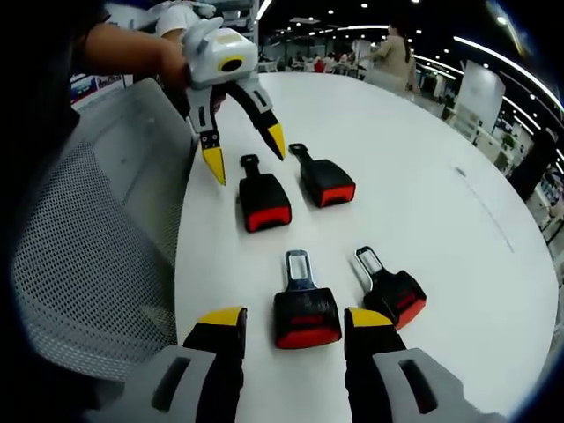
- Check whether the distance from the camera to the point at (359, 103) is below 370 mm.
- no
- Work out how far the point at (403, 226) is from the camera's viewpoint.
- around 215 mm
- How far from the camera would you say the point at (260, 251) is?
- around 191 mm
- Check which of the point at (435, 166) and the point at (307, 62) is farther from the camera.
- the point at (307, 62)
- What's the depth to the point at (300, 116)?
- around 440 mm
